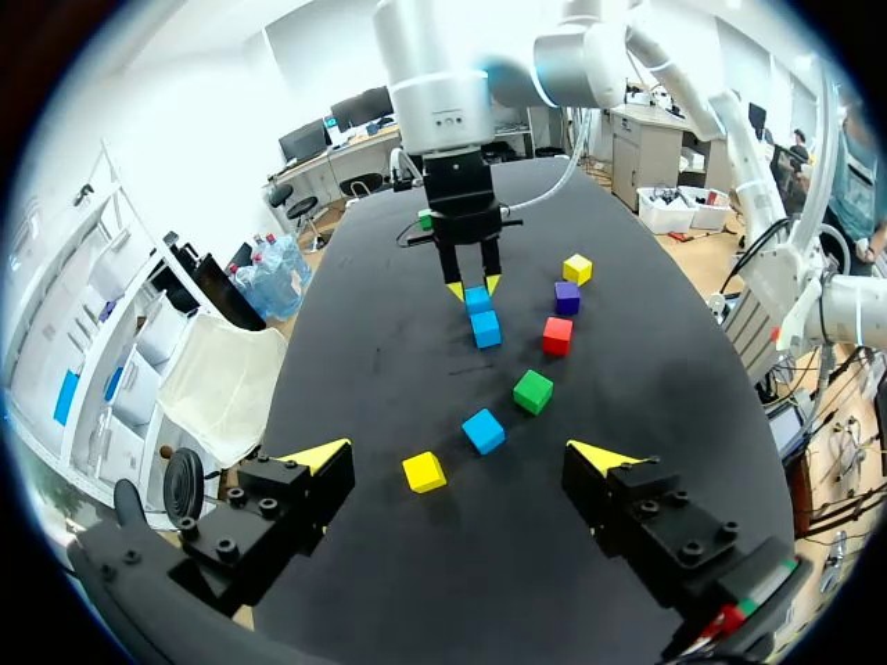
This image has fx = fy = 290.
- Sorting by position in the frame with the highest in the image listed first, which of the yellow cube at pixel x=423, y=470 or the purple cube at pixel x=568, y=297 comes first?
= the purple cube
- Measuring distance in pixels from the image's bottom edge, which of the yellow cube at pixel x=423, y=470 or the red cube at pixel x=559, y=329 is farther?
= the red cube
